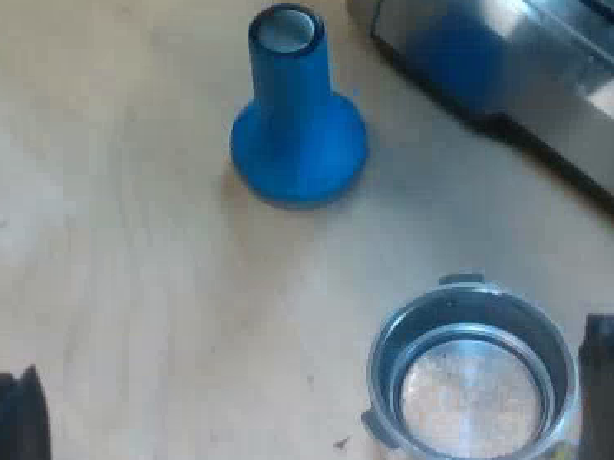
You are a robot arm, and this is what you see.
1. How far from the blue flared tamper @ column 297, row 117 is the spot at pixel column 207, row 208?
The blue flared tamper @ column 297, row 117 lies at a distance from the spot at pixel column 207, row 208 of about 56 mm.
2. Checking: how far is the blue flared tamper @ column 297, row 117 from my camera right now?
Measured from the camera, the blue flared tamper @ column 297, row 117 is 336 mm away.
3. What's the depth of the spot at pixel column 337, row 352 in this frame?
In camera coordinates, the spot at pixel column 337, row 352 has a depth of 337 mm.
